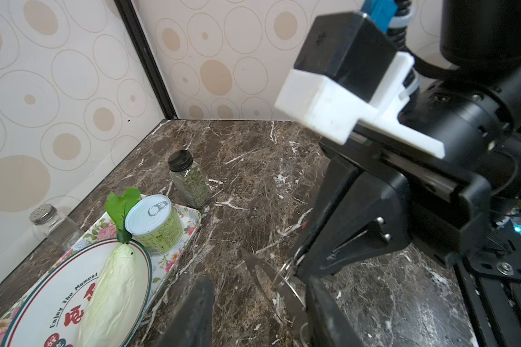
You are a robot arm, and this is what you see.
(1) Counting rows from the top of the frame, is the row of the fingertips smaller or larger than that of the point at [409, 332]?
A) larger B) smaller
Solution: B)
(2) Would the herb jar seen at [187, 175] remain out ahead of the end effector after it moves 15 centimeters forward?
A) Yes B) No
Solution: A)
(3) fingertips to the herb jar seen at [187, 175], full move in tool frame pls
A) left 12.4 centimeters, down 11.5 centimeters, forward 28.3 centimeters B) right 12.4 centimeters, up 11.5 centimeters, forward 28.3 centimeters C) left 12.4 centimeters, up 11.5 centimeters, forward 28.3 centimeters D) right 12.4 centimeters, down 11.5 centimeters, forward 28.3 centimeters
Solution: A)
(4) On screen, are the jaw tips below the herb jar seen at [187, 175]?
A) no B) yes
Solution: B)
